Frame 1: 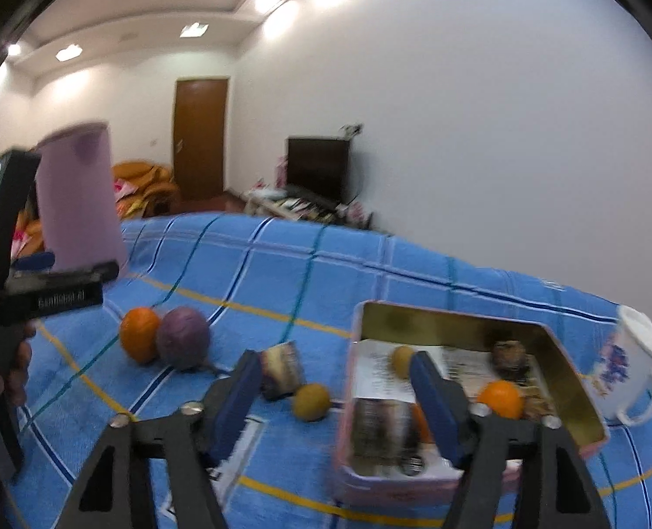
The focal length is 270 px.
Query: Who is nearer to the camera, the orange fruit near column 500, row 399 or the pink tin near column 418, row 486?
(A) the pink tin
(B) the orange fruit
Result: A
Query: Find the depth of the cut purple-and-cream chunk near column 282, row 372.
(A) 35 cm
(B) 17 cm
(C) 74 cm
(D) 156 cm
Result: B
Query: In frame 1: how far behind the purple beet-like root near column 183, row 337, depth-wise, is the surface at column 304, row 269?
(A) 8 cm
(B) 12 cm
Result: B
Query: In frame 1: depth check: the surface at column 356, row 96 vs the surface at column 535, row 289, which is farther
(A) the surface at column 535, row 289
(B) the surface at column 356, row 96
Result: B
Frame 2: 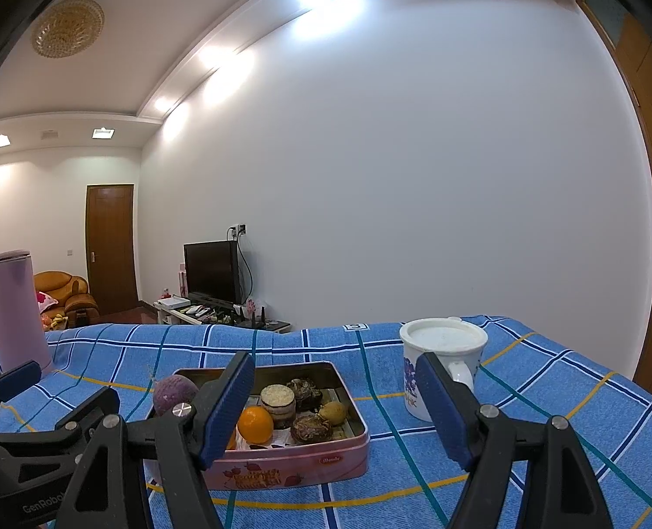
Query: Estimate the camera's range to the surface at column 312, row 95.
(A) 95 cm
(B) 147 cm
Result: B
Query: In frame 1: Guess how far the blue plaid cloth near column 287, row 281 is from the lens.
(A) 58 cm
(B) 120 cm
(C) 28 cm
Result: C
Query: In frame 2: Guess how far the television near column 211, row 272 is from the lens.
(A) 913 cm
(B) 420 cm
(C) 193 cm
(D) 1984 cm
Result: C
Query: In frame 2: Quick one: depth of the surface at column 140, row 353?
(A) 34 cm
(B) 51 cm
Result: A
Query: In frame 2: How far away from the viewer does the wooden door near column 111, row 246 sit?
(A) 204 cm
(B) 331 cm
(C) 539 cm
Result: B
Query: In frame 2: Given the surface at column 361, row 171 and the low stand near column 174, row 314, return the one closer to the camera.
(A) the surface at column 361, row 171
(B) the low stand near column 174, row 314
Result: A
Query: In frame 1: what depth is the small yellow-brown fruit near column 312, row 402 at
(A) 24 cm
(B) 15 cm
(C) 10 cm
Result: B
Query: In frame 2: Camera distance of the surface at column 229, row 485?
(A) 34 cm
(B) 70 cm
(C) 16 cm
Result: C
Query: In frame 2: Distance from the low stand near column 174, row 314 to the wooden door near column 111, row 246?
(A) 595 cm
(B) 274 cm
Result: B
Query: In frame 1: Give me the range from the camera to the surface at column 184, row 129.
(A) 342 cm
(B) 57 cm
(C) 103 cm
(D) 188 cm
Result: A
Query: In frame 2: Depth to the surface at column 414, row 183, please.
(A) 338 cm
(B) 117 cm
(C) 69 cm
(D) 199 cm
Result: B
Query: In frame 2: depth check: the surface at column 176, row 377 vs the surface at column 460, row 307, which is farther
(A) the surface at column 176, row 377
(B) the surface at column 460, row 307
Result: B
